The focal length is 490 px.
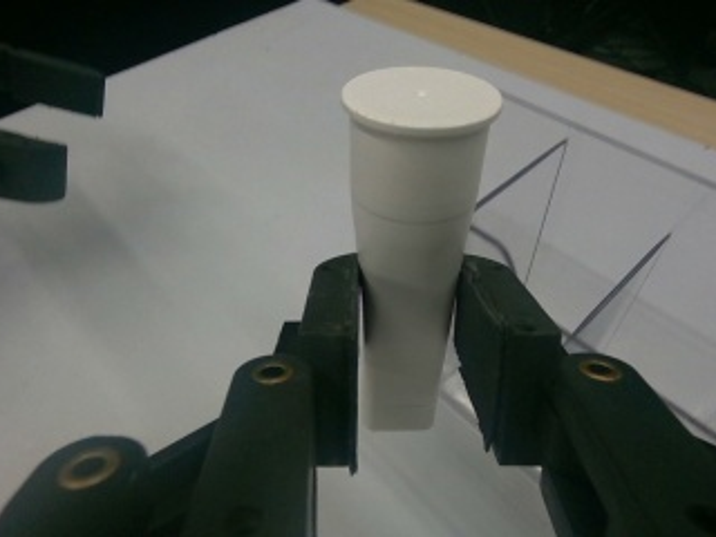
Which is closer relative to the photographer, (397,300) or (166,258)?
(397,300)

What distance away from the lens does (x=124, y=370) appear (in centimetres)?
22.4

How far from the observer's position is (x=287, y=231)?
0.911 ft

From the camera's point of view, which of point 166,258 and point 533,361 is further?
point 166,258

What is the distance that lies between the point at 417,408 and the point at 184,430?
0.123 meters

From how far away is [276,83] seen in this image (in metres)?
0.392

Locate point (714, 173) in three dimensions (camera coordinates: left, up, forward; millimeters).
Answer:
(-211, 56, 281)

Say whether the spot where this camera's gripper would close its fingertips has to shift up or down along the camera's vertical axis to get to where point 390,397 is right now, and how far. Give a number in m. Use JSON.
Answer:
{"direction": "down", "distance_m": 0.025}

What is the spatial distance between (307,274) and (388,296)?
0.164 m

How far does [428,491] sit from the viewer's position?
7.06 inches

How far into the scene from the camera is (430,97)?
7.7 cm

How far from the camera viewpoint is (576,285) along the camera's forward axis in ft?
0.773

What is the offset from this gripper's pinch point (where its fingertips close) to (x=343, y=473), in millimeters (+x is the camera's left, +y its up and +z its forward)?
(16, -72, 74)

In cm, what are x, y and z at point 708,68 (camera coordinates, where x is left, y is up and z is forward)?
(-108.8, 62.2, 147.8)

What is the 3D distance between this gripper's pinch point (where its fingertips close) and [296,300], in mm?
138

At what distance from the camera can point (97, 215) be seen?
29.8cm

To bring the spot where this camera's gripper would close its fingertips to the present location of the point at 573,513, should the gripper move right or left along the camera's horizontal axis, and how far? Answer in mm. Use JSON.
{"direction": "right", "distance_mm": 18}

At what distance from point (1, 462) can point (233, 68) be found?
33.1cm

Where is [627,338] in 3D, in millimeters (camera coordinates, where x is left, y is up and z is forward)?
(-120, -31, 213)

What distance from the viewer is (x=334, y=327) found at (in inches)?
2.95

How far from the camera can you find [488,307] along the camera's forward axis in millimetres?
80

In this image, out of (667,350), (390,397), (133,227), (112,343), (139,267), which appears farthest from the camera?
(133,227)

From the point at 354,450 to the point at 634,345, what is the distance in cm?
18.0

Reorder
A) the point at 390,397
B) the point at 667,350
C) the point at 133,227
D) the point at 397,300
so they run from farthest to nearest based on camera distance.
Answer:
the point at 133,227
the point at 667,350
the point at 390,397
the point at 397,300

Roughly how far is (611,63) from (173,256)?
1.714 meters

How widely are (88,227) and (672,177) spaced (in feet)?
0.967
